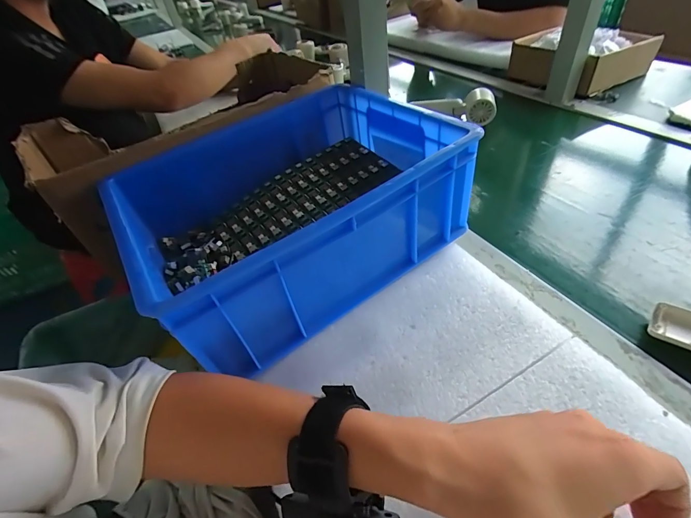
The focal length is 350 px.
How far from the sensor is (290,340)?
0.34 metres

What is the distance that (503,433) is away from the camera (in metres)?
0.18

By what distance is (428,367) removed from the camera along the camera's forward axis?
304 mm

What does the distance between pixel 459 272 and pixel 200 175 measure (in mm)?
332

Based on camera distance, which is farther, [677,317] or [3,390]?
[677,317]

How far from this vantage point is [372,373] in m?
0.31

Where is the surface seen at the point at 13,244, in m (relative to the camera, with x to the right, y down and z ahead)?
(-1.469, -0.065, 1.547)

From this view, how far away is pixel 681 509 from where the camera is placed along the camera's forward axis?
0.18 metres

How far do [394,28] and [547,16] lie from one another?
0.47 meters

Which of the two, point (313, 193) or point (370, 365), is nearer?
point (370, 365)

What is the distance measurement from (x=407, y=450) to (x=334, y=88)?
47.5 cm

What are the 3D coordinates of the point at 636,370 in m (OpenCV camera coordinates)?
(0.260, 0.100, 0.312)

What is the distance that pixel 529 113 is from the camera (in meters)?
0.84

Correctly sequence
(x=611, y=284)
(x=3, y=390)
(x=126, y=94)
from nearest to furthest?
(x=3, y=390) < (x=611, y=284) < (x=126, y=94)

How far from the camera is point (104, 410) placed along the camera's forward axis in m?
0.21

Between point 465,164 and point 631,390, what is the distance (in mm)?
234

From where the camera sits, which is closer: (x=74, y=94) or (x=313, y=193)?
(x=313, y=193)

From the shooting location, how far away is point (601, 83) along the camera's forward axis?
703 mm

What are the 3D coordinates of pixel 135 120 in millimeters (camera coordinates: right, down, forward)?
(-498, -327, 826)

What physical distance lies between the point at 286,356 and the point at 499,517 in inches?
8.77

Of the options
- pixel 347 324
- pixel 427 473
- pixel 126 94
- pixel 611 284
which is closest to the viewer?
pixel 427 473

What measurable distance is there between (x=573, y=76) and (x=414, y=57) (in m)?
0.57

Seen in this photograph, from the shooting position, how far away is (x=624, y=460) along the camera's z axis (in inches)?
6.50
